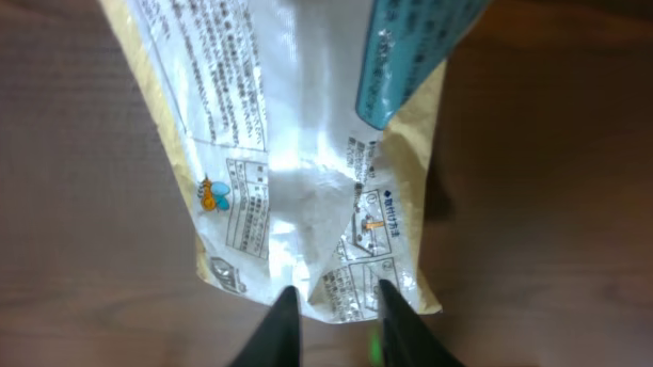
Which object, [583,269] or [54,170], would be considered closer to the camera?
[54,170]

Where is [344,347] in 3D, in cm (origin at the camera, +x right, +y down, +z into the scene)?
(1.7, 15.6, 32.8)

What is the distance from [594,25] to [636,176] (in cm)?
10.8

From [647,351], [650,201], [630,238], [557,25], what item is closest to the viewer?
[557,25]

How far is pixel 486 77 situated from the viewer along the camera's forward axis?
0.471 ft

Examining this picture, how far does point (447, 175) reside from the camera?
18.0 centimetres

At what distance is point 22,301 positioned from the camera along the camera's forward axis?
0.239m

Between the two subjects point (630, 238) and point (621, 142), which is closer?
point (621, 142)

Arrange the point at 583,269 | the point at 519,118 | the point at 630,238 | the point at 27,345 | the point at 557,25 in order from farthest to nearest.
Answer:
the point at 27,345, the point at 583,269, the point at 630,238, the point at 519,118, the point at 557,25

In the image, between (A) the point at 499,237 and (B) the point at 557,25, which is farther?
(A) the point at 499,237

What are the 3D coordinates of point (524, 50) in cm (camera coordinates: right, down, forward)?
(7.9, -5.3, 13.6)

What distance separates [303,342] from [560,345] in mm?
271

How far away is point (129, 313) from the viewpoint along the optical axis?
10.16 inches

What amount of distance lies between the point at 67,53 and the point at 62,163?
5.8cm

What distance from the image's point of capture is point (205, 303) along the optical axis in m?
0.255

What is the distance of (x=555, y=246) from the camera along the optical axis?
0.233 meters

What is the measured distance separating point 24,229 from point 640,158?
33.5 centimetres

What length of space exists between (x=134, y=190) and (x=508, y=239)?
0.731ft

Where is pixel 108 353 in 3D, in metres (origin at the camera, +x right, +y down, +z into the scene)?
(-0.194, 0.152, 0.306)

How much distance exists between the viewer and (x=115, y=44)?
0.125m

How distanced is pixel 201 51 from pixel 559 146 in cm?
17.1

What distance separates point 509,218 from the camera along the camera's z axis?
0.208 m

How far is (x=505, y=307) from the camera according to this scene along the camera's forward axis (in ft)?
0.952
